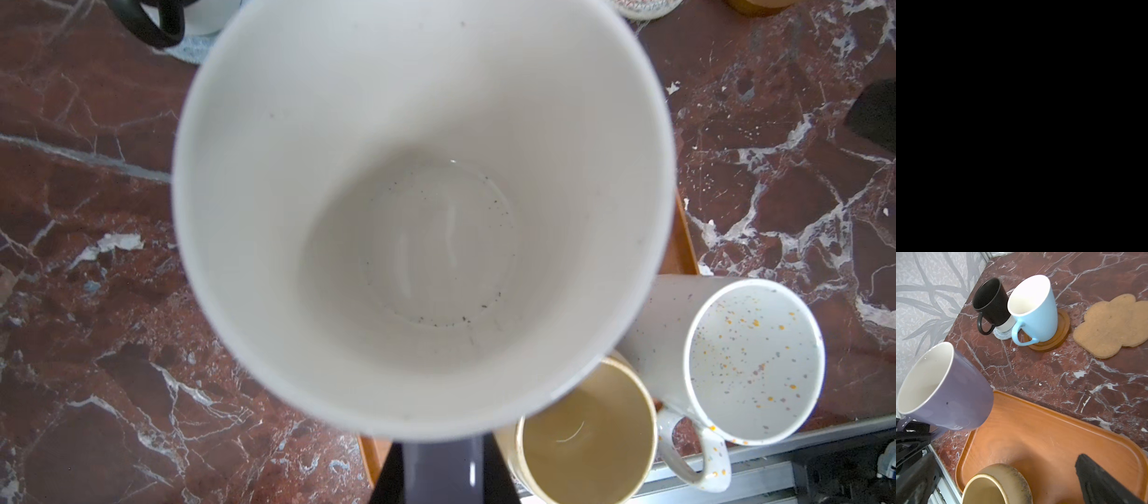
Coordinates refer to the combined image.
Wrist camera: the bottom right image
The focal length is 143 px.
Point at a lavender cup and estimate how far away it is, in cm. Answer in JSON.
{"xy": [946, 391], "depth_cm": 14.2}
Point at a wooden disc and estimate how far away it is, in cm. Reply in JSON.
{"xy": [1058, 339], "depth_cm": 31.3}
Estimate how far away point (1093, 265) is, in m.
0.34
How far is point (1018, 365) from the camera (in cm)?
36.1
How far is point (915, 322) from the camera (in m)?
0.58
